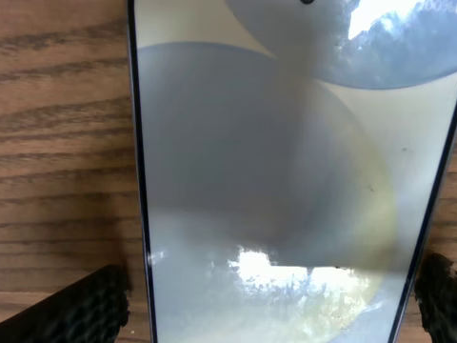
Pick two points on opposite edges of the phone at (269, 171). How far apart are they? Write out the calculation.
True size ~ 8.4 cm
Endpoints: (138, 171), (444, 171)
Apparent size = 444 - 138 = 306 px
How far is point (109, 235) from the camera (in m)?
0.09
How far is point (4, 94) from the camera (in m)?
0.08
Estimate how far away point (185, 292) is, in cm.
9.8
